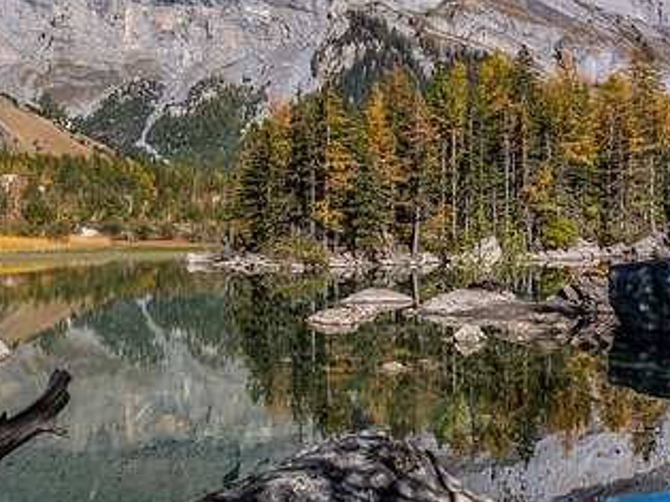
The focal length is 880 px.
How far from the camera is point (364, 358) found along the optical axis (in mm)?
30373

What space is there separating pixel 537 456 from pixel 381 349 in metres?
14.7

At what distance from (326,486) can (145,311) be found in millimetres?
39435

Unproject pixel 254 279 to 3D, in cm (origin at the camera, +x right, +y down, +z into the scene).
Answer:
(-648, 229, 7097)

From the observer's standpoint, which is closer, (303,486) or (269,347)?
(303,486)

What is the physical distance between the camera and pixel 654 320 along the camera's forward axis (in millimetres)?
37478

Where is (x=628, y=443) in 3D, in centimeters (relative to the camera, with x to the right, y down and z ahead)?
(632, 413, 1882)

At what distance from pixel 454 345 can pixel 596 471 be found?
16217 millimetres

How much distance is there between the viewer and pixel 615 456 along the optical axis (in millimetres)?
17776

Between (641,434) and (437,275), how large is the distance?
49.3 metres

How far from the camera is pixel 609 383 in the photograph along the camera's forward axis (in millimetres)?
25863

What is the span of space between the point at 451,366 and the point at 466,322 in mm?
12394

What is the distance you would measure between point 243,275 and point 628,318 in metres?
43.3

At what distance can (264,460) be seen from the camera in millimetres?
18155

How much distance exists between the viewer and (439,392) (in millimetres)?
24243

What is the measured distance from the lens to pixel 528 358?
1191 inches

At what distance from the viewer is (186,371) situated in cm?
2973

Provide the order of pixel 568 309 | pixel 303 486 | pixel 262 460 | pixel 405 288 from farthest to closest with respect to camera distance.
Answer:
1. pixel 405 288
2. pixel 568 309
3. pixel 262 460
4. pixel 303 486

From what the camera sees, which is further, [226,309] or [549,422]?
[226,309]

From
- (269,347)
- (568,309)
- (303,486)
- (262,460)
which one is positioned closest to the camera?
(303,486)

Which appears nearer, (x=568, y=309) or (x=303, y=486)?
(x=303, y=486)

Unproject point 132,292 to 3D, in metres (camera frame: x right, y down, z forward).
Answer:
(-14.00, 2.85, 61.38)

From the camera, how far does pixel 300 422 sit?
70.6 feet
